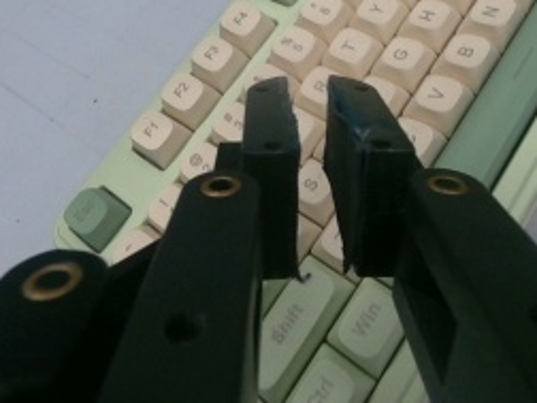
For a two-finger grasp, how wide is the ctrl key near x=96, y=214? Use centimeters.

Something like 1.9 centimeters.

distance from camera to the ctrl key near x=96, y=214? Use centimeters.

It's 16.5 centimeters away.

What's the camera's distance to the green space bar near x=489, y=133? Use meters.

That's 0.143 meters.

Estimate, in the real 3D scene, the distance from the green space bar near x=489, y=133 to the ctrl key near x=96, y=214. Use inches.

I get 5.3 inches.

